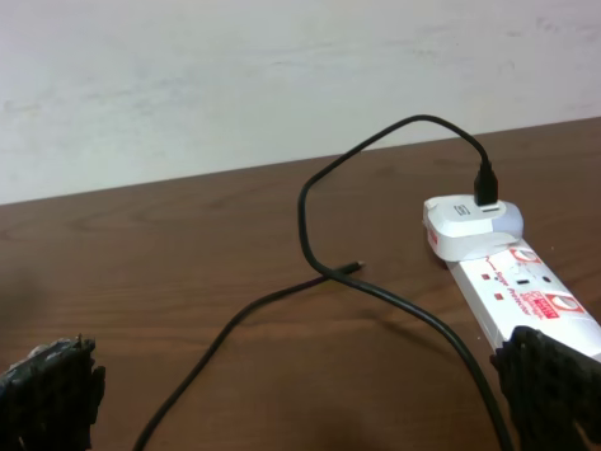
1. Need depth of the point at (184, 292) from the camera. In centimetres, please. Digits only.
39.1
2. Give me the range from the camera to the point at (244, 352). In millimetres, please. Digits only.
319
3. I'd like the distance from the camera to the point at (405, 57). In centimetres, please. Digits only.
54.5
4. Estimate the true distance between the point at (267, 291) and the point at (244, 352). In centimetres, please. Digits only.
7.0
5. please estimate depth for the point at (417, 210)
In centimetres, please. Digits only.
45.3
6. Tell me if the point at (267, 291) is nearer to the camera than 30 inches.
yes
